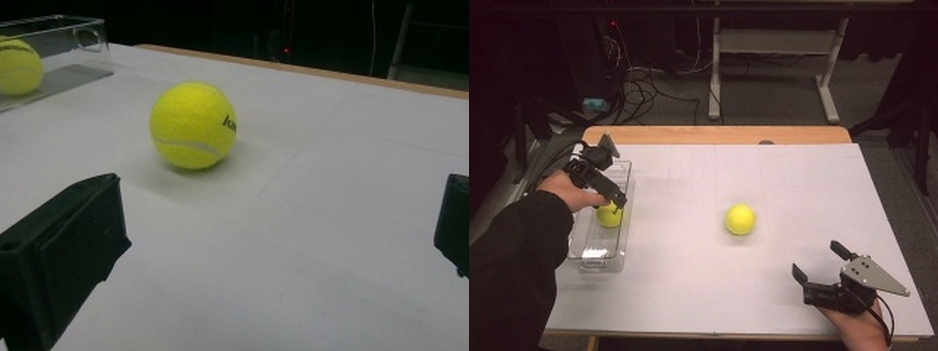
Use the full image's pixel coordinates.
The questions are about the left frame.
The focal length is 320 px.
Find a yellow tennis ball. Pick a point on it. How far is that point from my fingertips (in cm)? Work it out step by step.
Where the fingertips would meet: pixel (278, 193), depth: about 11.2 cm
Yellow tennis ball: pixel (6, 64), depth: about 34.4 cm
Forward = object depth - fingertip depth = 34.4 - 11.2 = 23.2 cm
Right of the fingertips: about -27.7 cm
Down from the fingertips: about -12.7 cm
Total distance = sqrt(forward^2 + right^2 + down^2) = sqrt(23.2^2 + (-27.7)^2 + (-12.7)^2) = 38.3 cm
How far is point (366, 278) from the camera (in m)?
0.169
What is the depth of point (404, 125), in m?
0.320
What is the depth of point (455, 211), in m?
0.083
